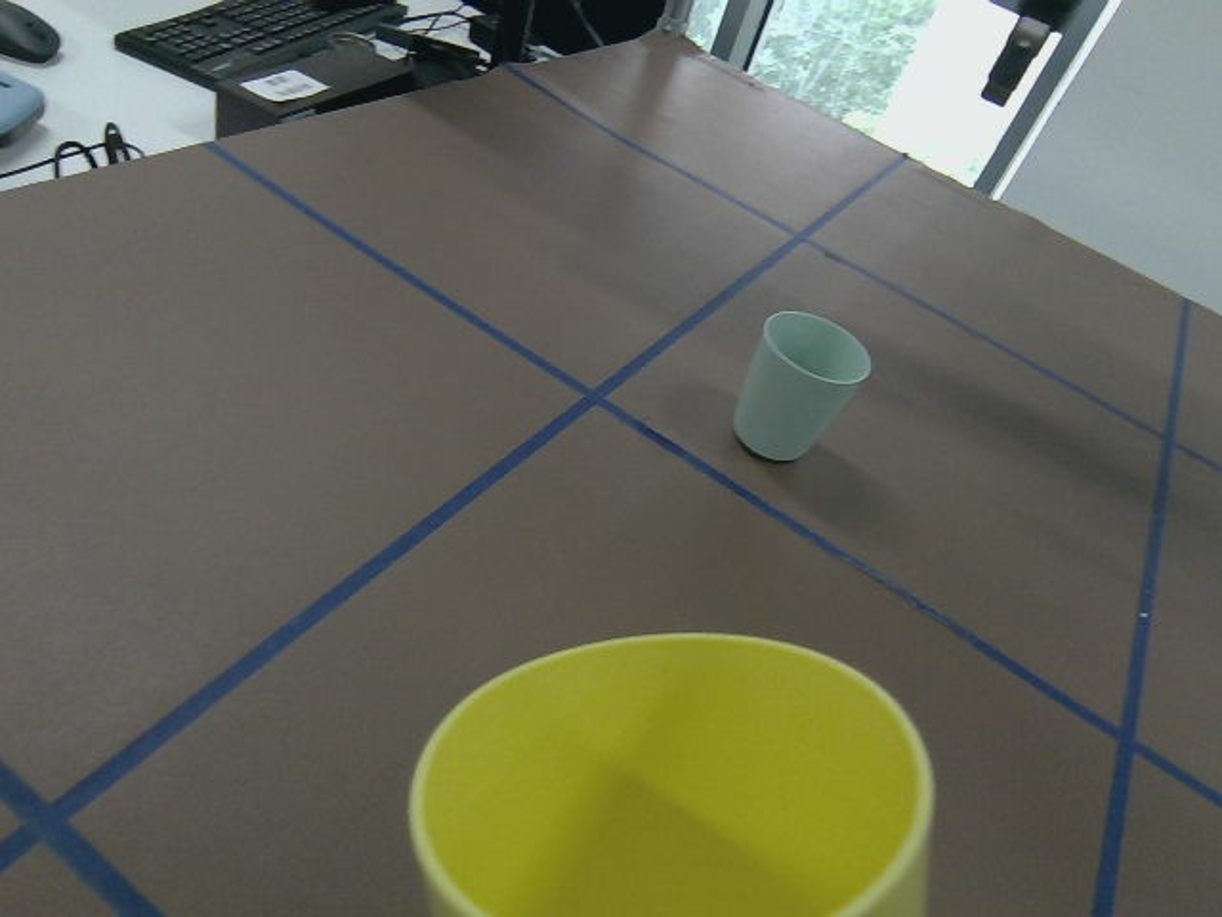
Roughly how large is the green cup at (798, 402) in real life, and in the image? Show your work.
True size ~ 10.4 cm
Endpoints: (779, 458), (827, 319)
Size in the image = sqrt((827 - 779)**2 + (458 - 319)**2) = 147 px
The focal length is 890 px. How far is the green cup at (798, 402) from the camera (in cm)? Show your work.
Depth = focal length * true size / size in the image = 890 * 10.4 / 147 = 63.0 cm
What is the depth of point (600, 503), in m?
0.548
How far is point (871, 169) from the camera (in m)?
1.122
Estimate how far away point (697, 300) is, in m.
0.762
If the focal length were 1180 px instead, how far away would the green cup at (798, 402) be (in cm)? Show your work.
Depth = focal length * true size / size in the image = 1180 * 10.4 / 147 = 83.5 cm
